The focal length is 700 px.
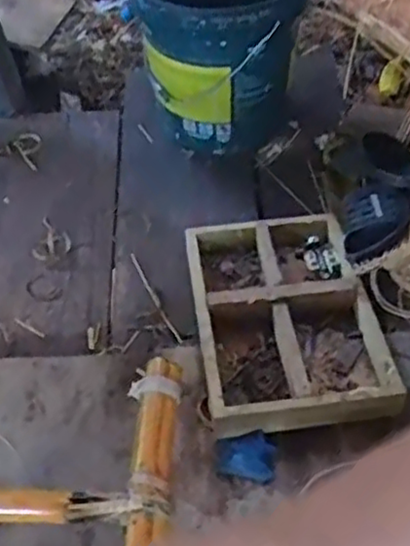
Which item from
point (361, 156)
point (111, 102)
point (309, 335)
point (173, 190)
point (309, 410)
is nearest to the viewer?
point (309, 410)

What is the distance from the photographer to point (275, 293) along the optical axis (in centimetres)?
100.6

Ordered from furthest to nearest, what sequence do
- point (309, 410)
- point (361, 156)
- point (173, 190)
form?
point (173, 190)
point (361, 156)
point (309, 410)

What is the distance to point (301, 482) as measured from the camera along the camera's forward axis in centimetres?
91.2

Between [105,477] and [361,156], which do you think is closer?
[105,477]

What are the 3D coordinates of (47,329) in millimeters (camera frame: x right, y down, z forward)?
(-248, 89, 1099)

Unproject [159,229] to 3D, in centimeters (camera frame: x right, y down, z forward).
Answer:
(-8.0, -7.7, 122.4)

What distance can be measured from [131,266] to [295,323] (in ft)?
1.013

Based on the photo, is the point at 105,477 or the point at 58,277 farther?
the point at 58,277

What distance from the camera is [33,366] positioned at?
103.2 centimetres

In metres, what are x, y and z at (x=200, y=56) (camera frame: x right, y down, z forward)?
(-0.008, -0.356, 1.147)

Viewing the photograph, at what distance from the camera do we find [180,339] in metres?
1.080

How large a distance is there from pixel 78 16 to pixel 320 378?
1327mm

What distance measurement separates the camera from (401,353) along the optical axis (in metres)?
1.012

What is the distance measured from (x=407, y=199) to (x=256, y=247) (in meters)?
0.249

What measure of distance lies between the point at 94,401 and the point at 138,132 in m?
0.617

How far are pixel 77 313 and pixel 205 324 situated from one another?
0.229 meters

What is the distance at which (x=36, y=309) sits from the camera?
1124 millimetres

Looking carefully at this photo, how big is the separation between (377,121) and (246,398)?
636mm

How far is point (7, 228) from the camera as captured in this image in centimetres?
123.0

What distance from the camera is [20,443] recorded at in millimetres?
961

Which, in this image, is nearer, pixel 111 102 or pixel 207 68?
pixel 207 68

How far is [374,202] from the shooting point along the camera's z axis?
1.084 m
